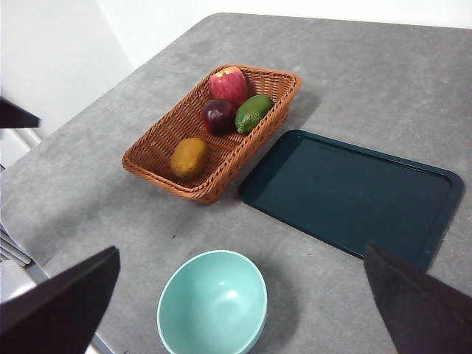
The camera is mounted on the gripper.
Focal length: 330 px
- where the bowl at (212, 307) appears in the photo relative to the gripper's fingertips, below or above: Below
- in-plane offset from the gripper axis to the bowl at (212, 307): Left: 0.036 metres, down: 0.215 metres
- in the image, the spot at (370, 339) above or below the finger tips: Below
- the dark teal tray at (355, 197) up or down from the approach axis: Down
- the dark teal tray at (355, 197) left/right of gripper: Right
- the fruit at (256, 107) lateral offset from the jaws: Right: 0.023 metres
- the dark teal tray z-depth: 0.446 metres
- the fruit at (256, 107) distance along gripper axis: 0.439 metres
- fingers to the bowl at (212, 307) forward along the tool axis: 0.206 metres
